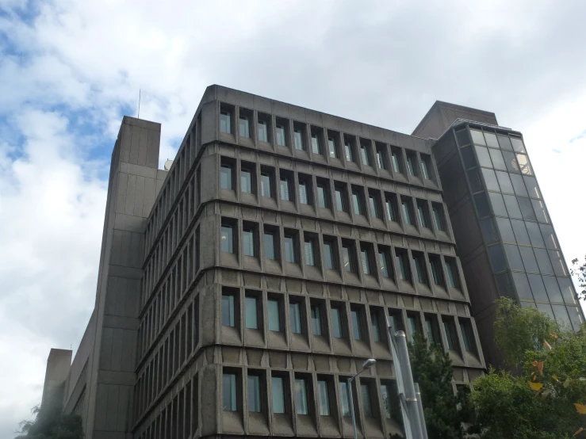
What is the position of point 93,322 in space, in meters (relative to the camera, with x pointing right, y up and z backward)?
(-19.25, -9.97, -61.75)

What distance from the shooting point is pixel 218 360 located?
34719 millimetres

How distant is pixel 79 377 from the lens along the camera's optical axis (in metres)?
66.4

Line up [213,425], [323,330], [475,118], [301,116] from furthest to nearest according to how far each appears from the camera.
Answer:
[475,118], [301,116], [323,330], [213,425]

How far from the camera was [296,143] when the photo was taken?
46531 mm

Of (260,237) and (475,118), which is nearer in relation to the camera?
(260,237)

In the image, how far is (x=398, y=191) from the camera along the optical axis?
48.7 meters

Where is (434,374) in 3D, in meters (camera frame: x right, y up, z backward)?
(6.64, -7.30, -30.17)

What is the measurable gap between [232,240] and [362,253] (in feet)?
31.6

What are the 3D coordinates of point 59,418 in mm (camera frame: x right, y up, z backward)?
(-19325, -16476, -52969)

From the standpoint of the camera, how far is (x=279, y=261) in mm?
40312

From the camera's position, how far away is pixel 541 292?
45312mm

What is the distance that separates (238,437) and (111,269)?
2651 centimetres

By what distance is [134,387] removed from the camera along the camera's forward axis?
51.2 meters

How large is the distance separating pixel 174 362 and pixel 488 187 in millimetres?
26666

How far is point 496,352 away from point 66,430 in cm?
3240

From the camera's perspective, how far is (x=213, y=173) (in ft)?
136

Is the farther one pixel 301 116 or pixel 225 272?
pixel 301 116

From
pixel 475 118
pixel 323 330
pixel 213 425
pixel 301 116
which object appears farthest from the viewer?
pixel 475 118

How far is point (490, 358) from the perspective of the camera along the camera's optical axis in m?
44.9

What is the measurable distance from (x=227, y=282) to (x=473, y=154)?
24.1 metres

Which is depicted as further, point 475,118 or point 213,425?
point 475,118

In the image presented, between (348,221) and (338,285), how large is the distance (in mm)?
5477
